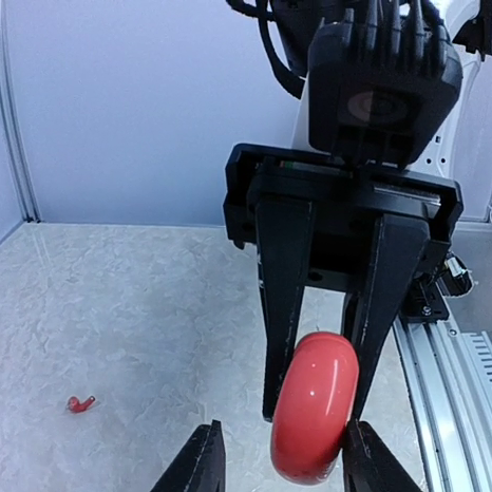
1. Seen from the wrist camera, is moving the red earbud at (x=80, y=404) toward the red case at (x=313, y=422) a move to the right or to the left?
right
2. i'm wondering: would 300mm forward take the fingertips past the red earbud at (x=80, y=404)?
yes
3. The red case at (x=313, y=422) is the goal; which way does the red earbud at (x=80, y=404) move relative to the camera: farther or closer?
closer
